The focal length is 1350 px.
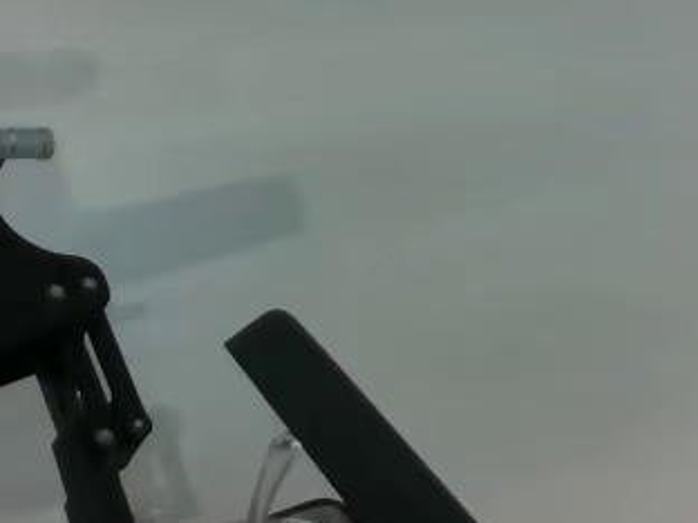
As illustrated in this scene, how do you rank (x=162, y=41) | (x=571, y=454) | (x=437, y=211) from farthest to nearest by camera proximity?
1. (x=162, y=41)
2. (x=437, y=211)
3. (x=571, y=454)

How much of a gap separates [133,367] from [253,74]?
0.715 ft

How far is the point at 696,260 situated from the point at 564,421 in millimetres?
104

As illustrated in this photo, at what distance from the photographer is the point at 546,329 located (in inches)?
17.44

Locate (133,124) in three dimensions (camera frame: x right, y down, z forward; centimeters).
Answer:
(-9.1, -5.8, 56.8)

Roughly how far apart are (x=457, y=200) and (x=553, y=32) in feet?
0.552

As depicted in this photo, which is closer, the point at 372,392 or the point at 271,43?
the point at 372,392

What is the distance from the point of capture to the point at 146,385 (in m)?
0.419

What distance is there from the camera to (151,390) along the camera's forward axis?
0.416 meters

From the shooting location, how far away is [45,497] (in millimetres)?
378

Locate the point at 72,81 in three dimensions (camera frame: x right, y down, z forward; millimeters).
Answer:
(-123, -80, 605)

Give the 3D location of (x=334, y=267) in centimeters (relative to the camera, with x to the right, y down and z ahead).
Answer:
(-0.5, 0.2, 47.4)

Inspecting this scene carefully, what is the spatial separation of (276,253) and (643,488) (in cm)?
16.1

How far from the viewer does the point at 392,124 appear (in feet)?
1.855

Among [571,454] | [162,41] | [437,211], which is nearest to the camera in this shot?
[571,454]

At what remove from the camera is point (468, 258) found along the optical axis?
0.478 m

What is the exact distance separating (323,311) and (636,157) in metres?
0.162

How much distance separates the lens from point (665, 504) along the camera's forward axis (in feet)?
1.239

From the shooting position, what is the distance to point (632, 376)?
16.69 inches

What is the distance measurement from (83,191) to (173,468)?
6.58 inches

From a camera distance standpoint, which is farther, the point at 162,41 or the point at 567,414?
the point at 162,41

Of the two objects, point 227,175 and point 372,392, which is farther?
point 227,175

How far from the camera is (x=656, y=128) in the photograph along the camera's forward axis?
558 millimetres
